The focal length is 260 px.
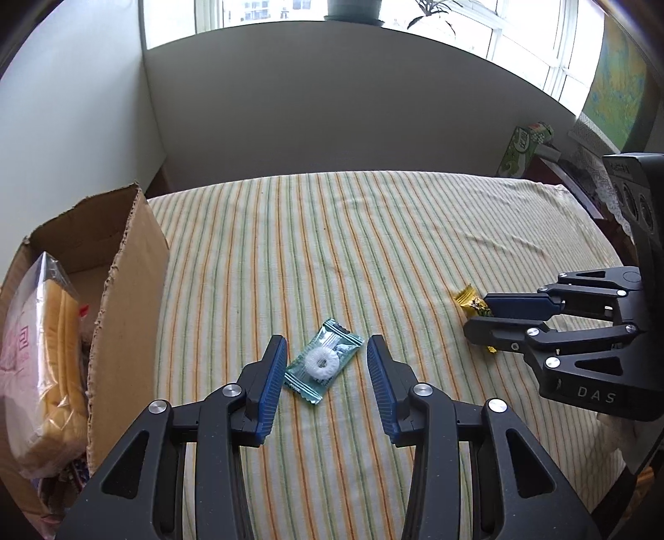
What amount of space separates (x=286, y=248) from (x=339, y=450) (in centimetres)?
13.3

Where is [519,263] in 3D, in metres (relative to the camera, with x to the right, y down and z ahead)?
(0.177, -0.011, 0.186)

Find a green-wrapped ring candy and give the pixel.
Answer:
(323, 362)

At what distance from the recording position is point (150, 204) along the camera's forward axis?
0.204m

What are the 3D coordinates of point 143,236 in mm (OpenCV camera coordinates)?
(-109, -23, 121)

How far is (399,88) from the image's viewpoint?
496mm

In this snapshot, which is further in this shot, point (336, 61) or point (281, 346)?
point (336, 61)

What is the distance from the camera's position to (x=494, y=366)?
0.429 feet

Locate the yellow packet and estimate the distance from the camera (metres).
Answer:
(467,298), 0.150 metres

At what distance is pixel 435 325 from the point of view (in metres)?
0.149

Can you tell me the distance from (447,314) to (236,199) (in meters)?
0.192

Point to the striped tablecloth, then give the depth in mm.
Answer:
(332,233), 191 mm

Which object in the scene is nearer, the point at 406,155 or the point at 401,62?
the point at 401,62

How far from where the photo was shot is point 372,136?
0.602m

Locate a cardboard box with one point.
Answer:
(125, 291)

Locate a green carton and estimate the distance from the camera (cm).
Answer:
(524, 150), 59.2 cm

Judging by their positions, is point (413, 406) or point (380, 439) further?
point (380, 439)

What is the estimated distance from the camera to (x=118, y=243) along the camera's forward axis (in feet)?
0.494

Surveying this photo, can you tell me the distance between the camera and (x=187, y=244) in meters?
0.179

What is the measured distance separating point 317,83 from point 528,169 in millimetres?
722

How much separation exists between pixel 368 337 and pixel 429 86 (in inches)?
26.73

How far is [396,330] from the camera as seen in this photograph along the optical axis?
0.146m
